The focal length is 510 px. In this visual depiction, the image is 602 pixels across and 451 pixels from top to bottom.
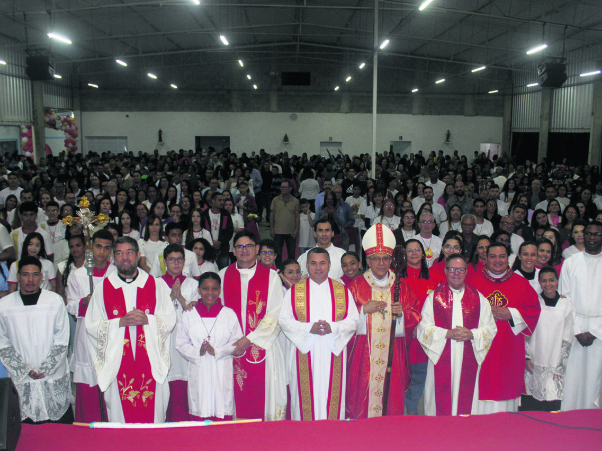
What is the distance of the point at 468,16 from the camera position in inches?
595

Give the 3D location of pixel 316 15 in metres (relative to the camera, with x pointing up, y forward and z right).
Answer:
(7.06, 17.16, 0.53)

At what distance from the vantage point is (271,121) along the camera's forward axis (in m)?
24.7

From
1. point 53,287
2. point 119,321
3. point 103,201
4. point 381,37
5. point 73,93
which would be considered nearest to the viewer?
point 119,321

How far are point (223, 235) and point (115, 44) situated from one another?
16381 millimetres

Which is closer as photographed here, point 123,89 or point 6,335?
point 6,335

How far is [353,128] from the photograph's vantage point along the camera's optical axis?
24.9 metres

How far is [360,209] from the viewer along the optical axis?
8.43 meters

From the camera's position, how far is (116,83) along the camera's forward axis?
24.1 meters

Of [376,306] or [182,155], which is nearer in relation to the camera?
[376,306]

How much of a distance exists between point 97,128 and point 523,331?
2408cm

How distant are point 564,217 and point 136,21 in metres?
14.5

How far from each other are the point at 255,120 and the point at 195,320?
858 inches

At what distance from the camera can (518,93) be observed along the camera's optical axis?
2407 centimetres

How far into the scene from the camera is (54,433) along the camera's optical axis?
254 cm

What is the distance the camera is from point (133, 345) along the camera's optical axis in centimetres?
368

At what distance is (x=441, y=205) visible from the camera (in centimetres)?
779

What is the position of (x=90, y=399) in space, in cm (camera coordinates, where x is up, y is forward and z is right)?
(-135, 396, -163)

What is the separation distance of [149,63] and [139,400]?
69.0 ft

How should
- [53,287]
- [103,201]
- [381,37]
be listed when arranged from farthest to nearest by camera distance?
[381,37] > [103,201] > [53,287]

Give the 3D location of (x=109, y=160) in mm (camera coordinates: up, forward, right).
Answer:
(1871, 14809, -5534)

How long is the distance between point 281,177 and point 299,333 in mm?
9049

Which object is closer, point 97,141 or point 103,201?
point 103,201
